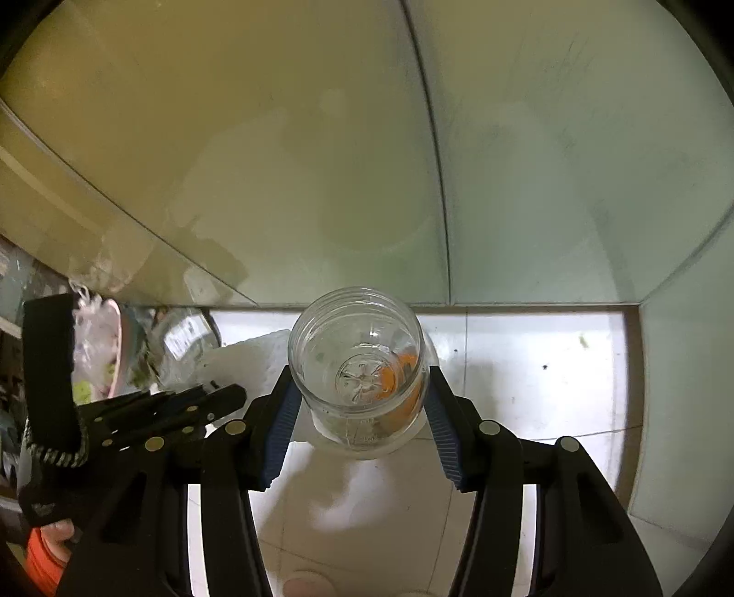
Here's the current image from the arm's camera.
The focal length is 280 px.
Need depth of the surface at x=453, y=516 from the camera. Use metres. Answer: Estimated at 0.346 metres.
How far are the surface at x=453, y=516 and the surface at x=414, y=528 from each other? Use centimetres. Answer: Straight line: 6.8 centimetres.
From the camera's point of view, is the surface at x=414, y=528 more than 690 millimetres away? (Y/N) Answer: N
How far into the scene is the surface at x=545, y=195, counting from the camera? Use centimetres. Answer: I'd say 15.9 centimetres.
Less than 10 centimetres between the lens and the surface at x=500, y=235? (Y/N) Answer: N
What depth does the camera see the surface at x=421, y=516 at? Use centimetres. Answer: 36.2 centimetres.
